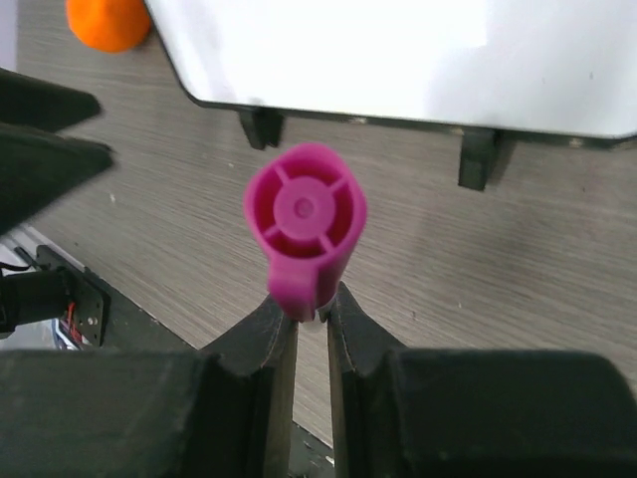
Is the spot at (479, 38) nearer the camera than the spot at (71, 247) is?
Yes
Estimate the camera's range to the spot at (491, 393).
32 millimeters
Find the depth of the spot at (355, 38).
186 millimeters
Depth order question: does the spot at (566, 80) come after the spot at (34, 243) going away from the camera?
No
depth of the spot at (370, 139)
240 millimeters
